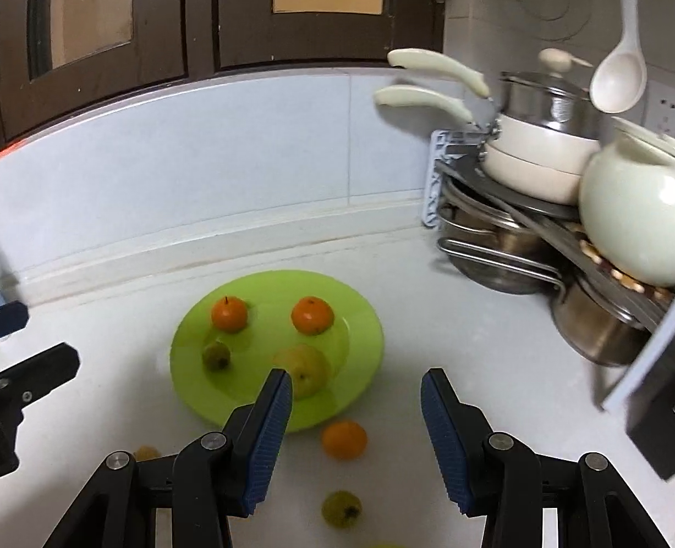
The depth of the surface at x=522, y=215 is 32.6cm.
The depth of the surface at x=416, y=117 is 45.5cm.
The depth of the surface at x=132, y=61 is 34.2cm.
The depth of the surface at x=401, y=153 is 48.5cm.
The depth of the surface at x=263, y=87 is 37.5cm.
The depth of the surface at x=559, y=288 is 35.2cm.
